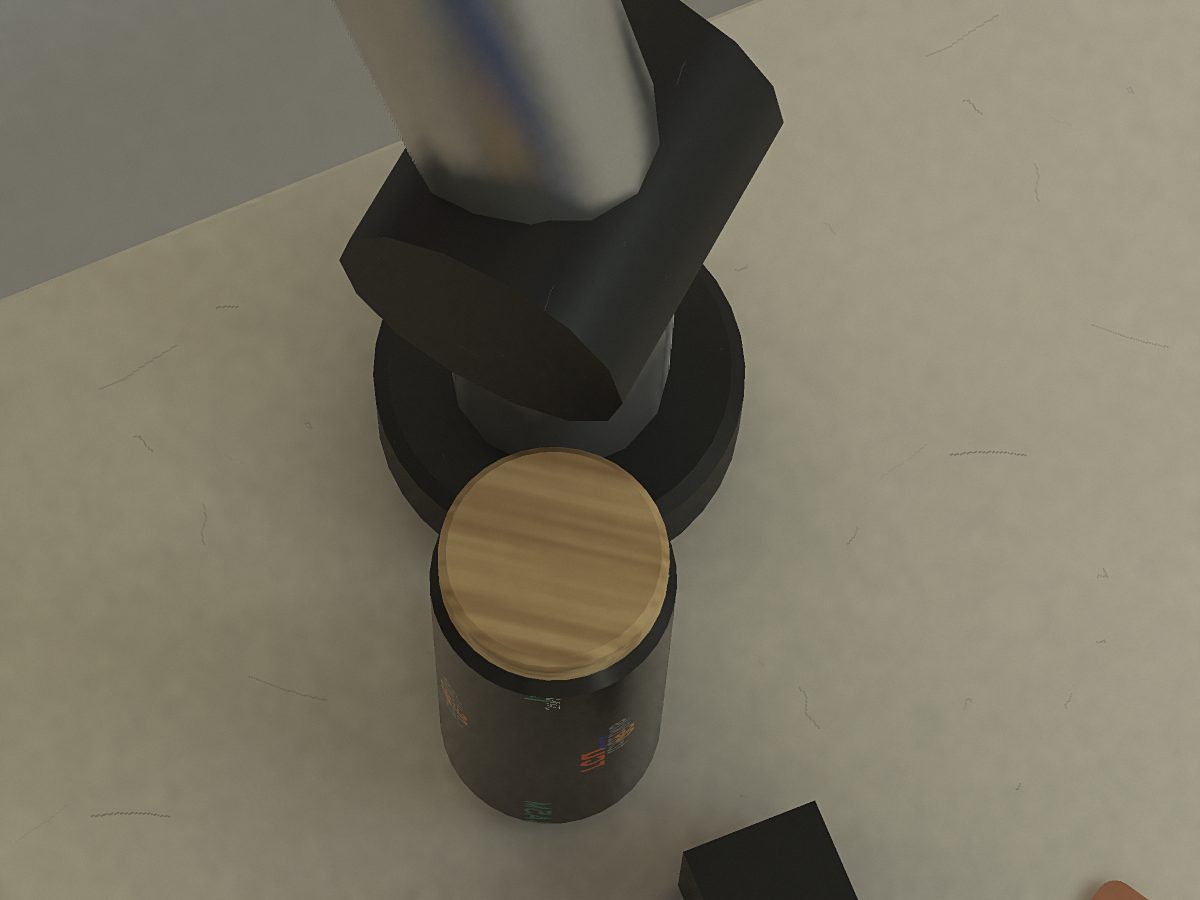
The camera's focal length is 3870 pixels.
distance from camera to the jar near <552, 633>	926 mm.
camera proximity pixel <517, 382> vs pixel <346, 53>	Pixel <517, 382>.
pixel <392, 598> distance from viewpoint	1084 mm.
